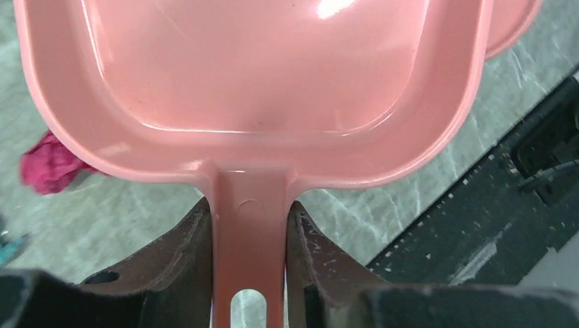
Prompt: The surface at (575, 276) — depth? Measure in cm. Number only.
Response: 40.2

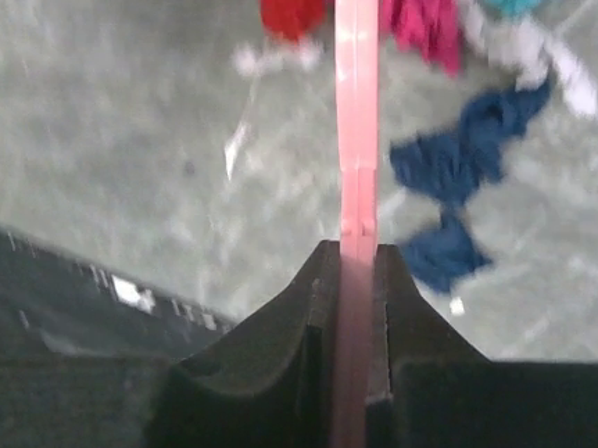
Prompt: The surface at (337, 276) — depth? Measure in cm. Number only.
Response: 11.9

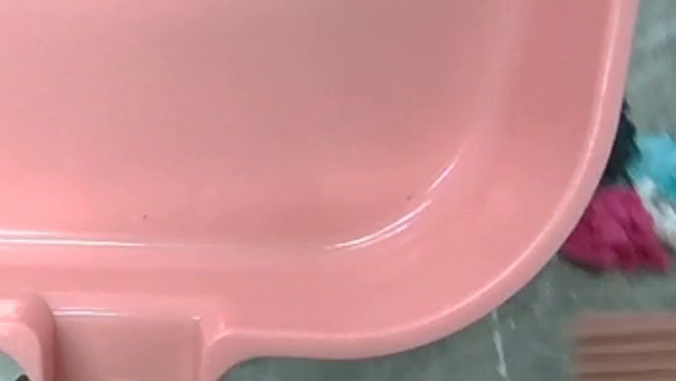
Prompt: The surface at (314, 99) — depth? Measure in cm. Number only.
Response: 14.5

